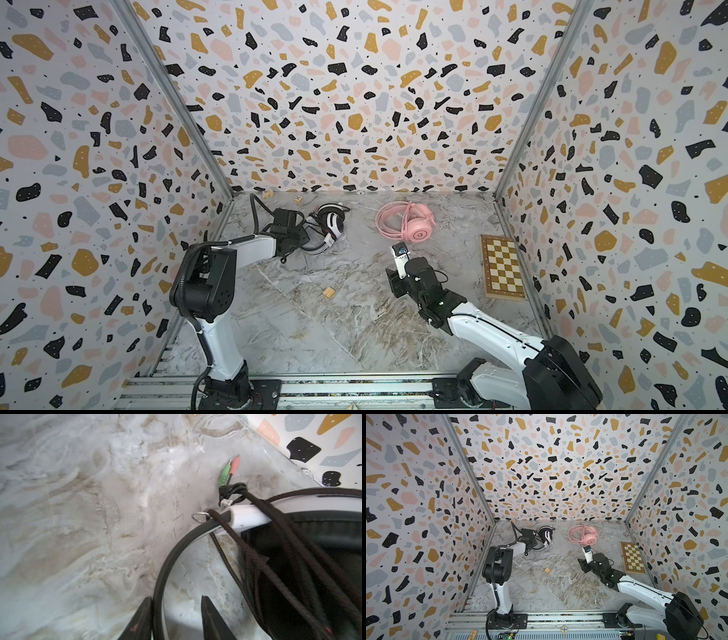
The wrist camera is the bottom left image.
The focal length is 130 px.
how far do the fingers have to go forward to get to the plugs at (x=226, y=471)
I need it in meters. About 0.125 m along the axis.
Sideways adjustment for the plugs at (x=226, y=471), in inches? 2.6 in to the right.
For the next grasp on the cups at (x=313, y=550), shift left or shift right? Looks like right.
